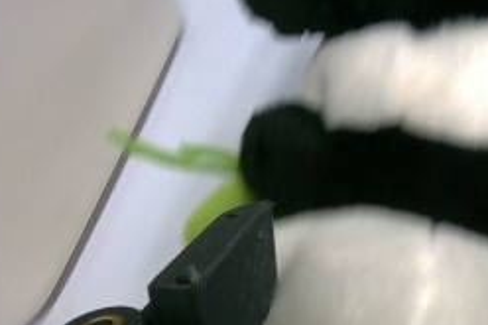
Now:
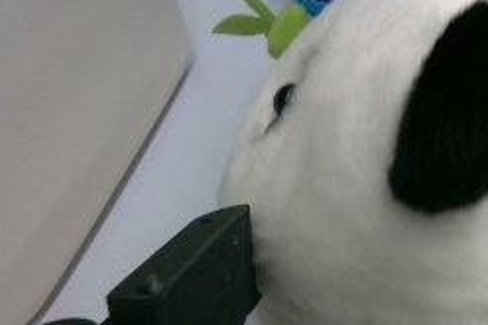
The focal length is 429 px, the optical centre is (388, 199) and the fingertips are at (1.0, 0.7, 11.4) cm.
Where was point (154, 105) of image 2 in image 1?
[146, 81]
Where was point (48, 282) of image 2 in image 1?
[53, 272]
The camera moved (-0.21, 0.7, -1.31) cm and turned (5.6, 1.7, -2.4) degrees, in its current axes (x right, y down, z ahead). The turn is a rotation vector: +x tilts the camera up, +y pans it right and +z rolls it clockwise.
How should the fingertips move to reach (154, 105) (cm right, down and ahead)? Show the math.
In image 1: (146, 81)
Lens distortion: small
Without the rotation = (146, 81) rotated by (-5.6, -1.7, 2.4) degrees = (139, 113)
Parallax in x = 139 − 154 = -15 px
Pixels from centre = 139 − 388 = -249 px
Depth = (focal length × move right − pixels from centre × move ahead) / parallax = (429 × (-0.21) − (-249) × (-1.31)) / (-15) = (-90.09 − 326.19) / (-15) = -416.28 / (-15) = 27.8 cm
Right of the camera = (x − centre x) × depth / focal length = (154 − 388) × 27.8 / 429 = -15.2 cm
Down from the camera = (y − centre y) × depth / focal length = (105 − 199) × 27.8 / 429 = -6.1 cm
Offset = (right, down, depth) − fingertips = (-15.2, -6.1, 27.8) − (1.0, 0.7, 11.4) = (-16.2, -6.8, 16.4) cm
Between the fingers? no
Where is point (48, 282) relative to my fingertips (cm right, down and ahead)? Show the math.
In image 1: (53, 272)
Lens distortion: small
Without the rotation = (53, 272) rotated by (-5.6, -1.7, 2.4) degrees = (21, 303)
Parallax in x = 21 − 48 = -27 px
Pixels from centre = 21 − 388 = -367 px
Depth = (focal length × move right − pixels from centre × move ahead) / parallax = (429 × (-0.21) − (-367) × (-1.31)) / (-27) = (-90.09 − 480.77) / (-27) = -570.86 / (-27) = 21.1 cm
Right of the camera ≈ -16.9 cm
Down from the camera ≈ 4.1 cm
Offset = (right, down, depth) − fingertips = (-16.9, 4.1, 21.1) − (1.0, 0.7, 11.4) = (-17.9, 3.4, 9.7) cm
Between the fingers? no
